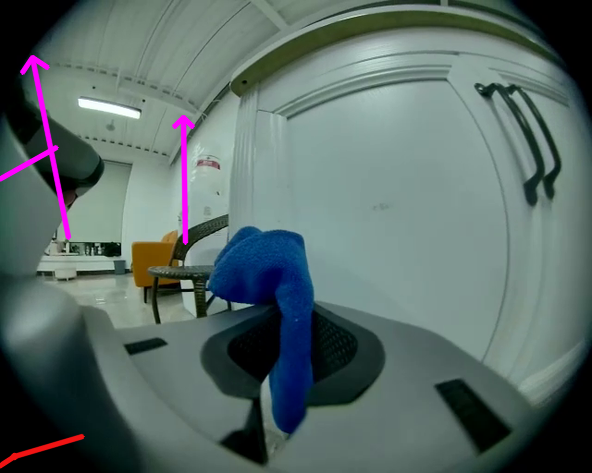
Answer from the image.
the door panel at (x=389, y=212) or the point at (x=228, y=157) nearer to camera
The door panel at (x=389, y=212)
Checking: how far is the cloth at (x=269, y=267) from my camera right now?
3.5 inches
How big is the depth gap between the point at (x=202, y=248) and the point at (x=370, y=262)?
27.2 inches
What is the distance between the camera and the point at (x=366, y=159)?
3.9 inches
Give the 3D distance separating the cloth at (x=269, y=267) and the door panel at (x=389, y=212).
3.7 inches
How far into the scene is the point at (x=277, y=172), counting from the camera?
5.6 inches
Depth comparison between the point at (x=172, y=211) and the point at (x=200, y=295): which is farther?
The point at (x=172, y=211)
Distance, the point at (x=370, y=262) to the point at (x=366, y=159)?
3.3 inches
